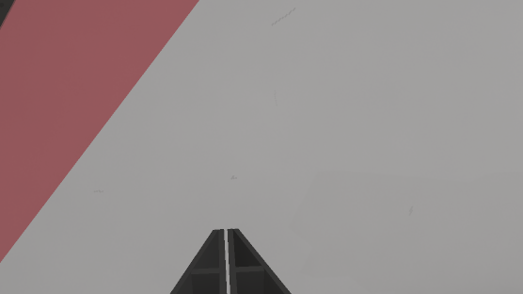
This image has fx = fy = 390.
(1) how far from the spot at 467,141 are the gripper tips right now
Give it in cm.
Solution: Estimated at 10.3cm.
